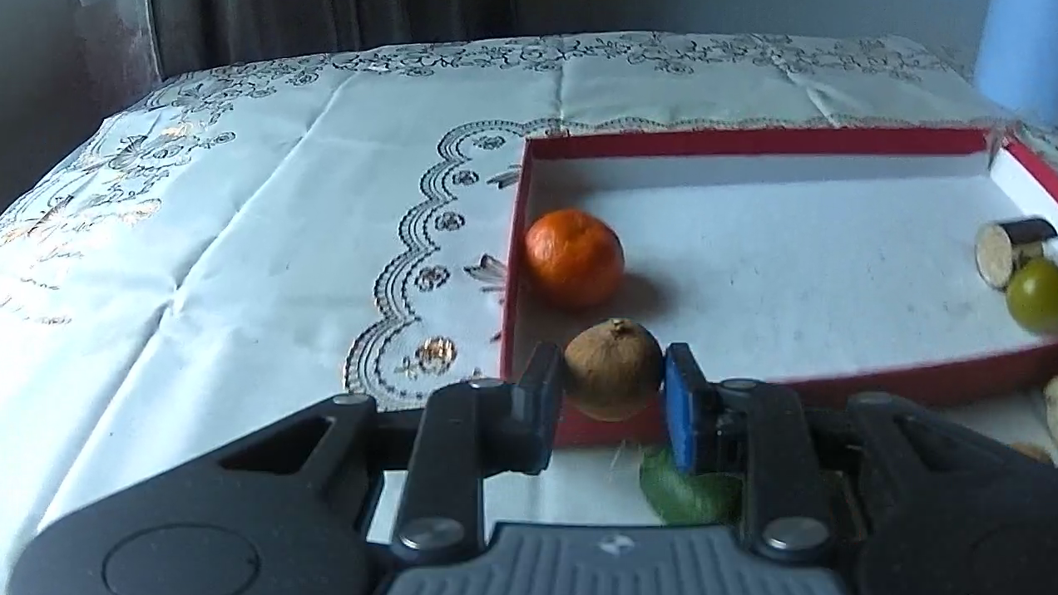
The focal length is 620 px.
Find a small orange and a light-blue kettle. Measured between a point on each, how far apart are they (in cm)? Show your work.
Small orange: at (575, 253), depth ≈ 25.5 cm
Light-blue kettle: at (1050, 59), depth ≈ 46.5 cm
Offset in the image plane ≈ 45.1 cm
Depth offset = 46.5 - 25.5 = 21.0 cm
Distance = √(offset in the image plane² + depth offset²) = √(45.1² + 21.0²) = 49.7 cm
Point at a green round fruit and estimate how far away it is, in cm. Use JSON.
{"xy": [1037, 292], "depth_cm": 23.8}
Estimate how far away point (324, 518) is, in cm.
5.9
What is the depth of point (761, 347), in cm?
25.0
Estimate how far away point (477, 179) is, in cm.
38.0
